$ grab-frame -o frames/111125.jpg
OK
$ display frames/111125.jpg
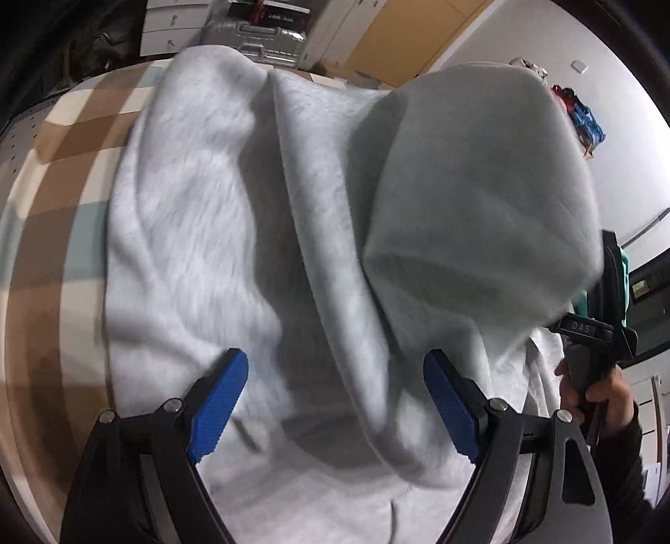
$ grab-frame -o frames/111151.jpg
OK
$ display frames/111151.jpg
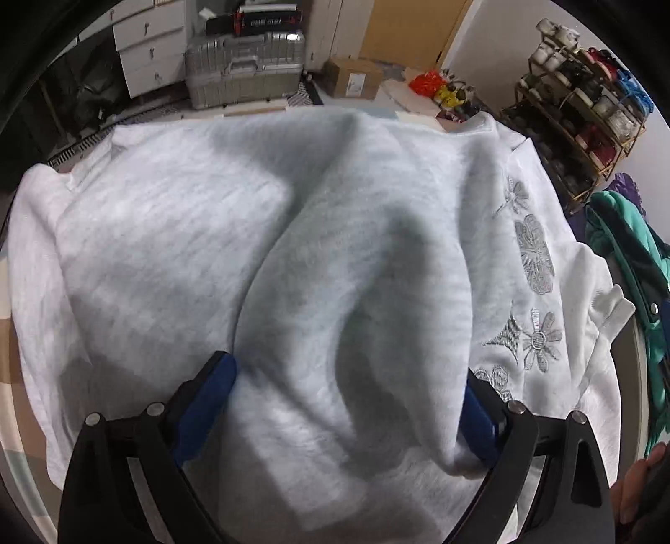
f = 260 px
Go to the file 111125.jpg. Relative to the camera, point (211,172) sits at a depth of eleven centimetres.
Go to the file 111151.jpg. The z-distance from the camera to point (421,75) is one hundred twelve centimetres.
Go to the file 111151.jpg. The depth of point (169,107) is seventy-seven centimetres.
